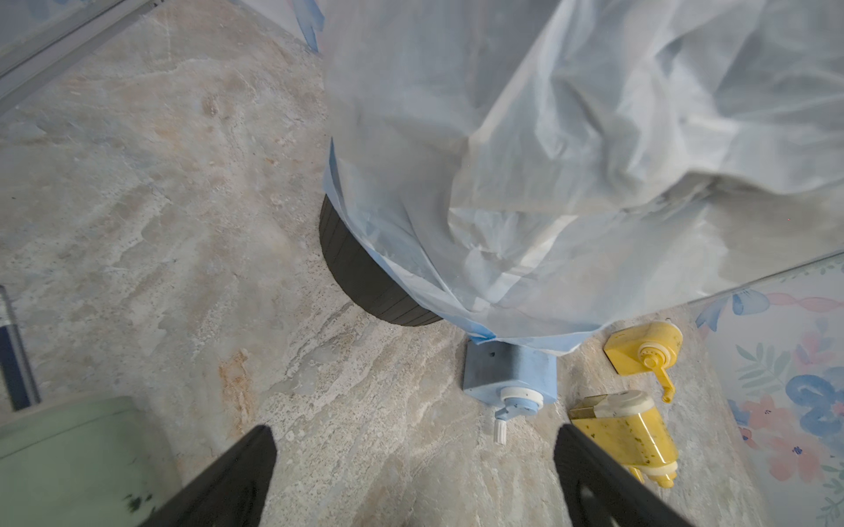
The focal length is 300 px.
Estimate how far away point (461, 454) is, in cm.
27.5
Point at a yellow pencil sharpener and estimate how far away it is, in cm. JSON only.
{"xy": [643, 348], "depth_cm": 41.2}
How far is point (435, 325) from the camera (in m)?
0.318
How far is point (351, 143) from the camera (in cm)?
13.5
